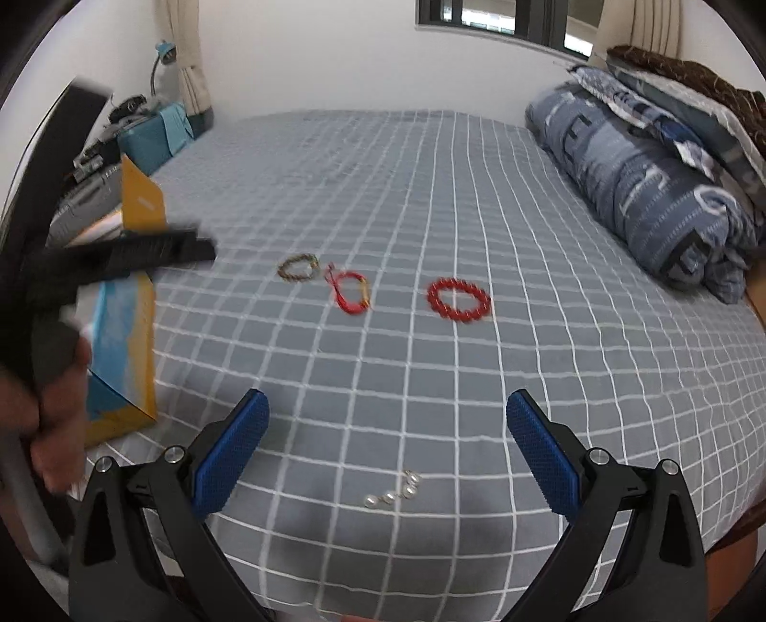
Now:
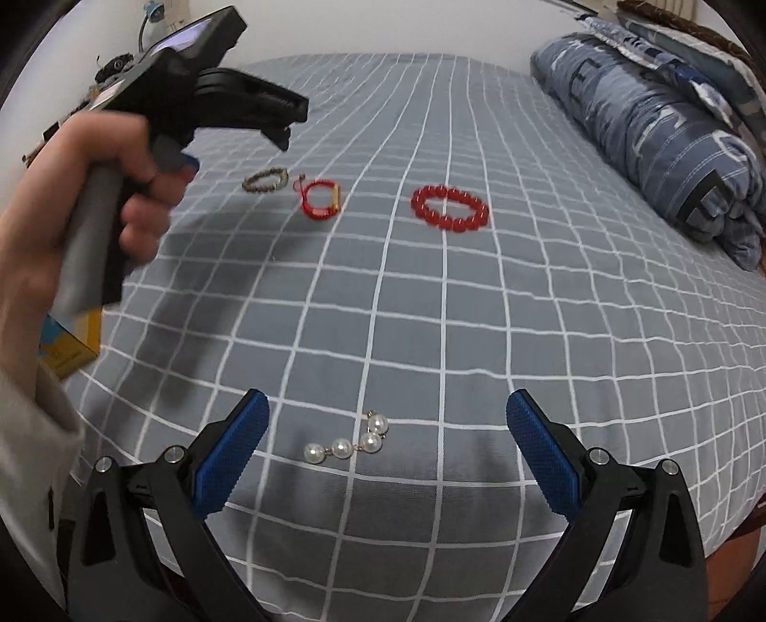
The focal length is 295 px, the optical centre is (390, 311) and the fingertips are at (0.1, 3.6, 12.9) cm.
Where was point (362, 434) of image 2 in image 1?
[402, 486]
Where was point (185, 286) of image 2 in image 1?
[242, 369]
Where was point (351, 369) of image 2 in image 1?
[391, 440]
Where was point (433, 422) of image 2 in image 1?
[452, 475]
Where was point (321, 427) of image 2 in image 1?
[373, 483]
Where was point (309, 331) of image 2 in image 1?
[357, 413]
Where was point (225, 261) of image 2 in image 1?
[276, 350]
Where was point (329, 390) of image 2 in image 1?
[377, 456]
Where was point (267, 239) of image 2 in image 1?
[311, 332]
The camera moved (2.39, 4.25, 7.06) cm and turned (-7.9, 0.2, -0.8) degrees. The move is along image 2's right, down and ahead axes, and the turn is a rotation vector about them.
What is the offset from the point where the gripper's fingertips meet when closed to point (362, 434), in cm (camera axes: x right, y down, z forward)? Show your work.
In image 1: (402, 486)
Lens distortion: too large to triangulate
Estimated depth ≈ 15.9 cm
Right of the camera ≈ -1.7 cm
Down from the camera ≈ 7.0 cm
From the fingertips = (right, down, depth) − fingertips = (-1.7, 7.0, 15.9) − (0.1, 3.6, 12.9) = (-1.8, 3.4, 3.0) cm
If I closed now, would that point be between the fingertips? no
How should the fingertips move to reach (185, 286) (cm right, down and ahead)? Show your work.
In image 1: (242, 369)
Lens distortion: too large to triangulate
Estimated depth ≈ 21.7 cm
Right of the camera ≈ -18.5 cm
Down from the camera ≈ -2.3 cm
From the fingertips = (right, down, depth) − fingertips = (-18.5, -2.3, 21.7) − (0.1, 3.6, 12.9) = (-18.6, -5.9, 8.8) cm
If I closed now, would that point be between the fingertips? no
